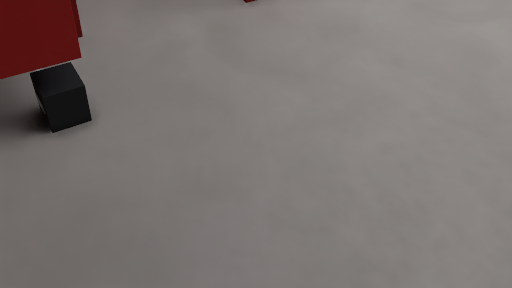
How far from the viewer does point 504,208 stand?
1.303m

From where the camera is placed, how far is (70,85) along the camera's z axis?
1275 millimetres

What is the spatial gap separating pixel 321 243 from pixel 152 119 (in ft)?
1.945

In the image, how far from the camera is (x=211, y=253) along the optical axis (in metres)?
1.127

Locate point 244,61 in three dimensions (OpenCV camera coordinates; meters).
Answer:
(-0.038, -0.273, 1.626)

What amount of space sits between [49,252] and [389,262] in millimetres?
777

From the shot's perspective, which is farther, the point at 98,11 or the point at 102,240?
the point at 98,11

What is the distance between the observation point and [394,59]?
1716 mm

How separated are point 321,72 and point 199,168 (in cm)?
57.8

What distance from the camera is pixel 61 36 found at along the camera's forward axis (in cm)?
114.5

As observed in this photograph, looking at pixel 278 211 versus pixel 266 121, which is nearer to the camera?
pixel 278 211

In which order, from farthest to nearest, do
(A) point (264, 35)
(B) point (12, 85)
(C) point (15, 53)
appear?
(A) point (264, 35) > (B) point (12, 85) > (C) point (15, 53)

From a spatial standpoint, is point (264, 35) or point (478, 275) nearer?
point (478, 275)

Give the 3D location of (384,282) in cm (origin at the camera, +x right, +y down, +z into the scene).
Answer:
(29.3, 31.6, 111.9)

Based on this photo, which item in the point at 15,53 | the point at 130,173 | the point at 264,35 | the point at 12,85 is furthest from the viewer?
the point at 264,35

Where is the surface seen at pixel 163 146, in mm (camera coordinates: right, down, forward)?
(-252, 7, 1336)

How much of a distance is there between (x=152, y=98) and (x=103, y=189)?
354 mm

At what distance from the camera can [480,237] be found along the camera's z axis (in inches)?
48.47

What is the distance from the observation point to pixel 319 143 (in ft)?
4.596

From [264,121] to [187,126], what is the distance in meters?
0.225

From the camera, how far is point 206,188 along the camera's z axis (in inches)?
49.32

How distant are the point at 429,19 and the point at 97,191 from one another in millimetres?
1419

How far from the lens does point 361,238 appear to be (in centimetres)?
119.5
